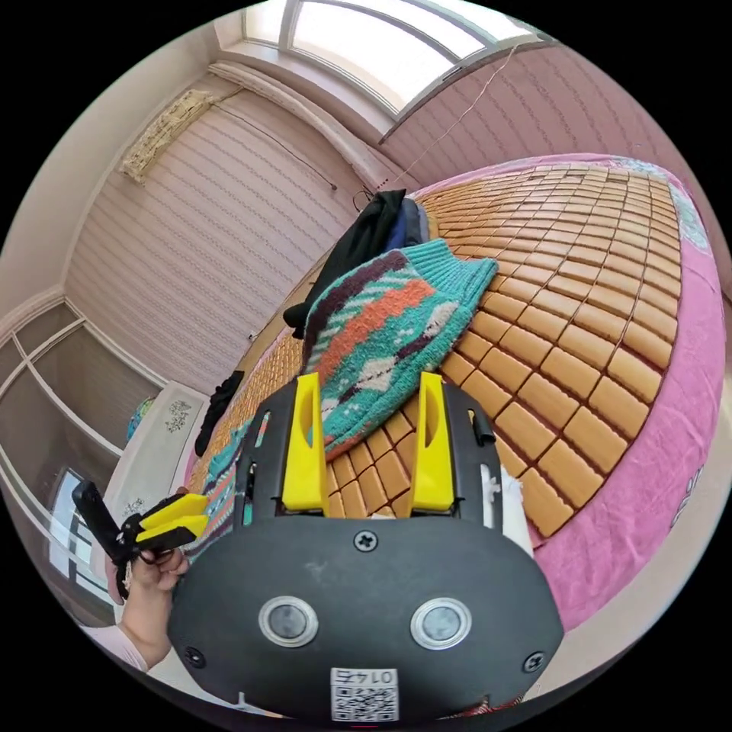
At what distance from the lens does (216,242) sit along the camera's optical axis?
139.6cm

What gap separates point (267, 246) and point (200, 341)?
1135 millimetres

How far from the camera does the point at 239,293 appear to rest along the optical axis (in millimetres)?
1705

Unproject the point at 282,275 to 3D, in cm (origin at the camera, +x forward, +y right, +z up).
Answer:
(176.9, -79.4, 90.7)

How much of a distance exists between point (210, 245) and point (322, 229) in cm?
103.8

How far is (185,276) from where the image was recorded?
1412 mm

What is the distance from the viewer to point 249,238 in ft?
4.903

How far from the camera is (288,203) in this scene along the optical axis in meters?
1.448

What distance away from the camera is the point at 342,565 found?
38 mm

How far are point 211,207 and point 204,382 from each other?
1.762 metres

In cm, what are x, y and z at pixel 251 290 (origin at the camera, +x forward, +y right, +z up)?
(173.3, -109.1, 77.9)

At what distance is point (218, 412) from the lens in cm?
112.0

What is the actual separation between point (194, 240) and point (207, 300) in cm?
57.9

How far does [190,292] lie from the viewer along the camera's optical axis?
1.500m

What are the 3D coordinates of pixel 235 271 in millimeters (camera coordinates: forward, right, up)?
(1591, -1207, 931)

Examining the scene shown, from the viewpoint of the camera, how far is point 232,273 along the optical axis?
1.591 m

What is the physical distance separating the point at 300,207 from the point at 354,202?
1.651 feet
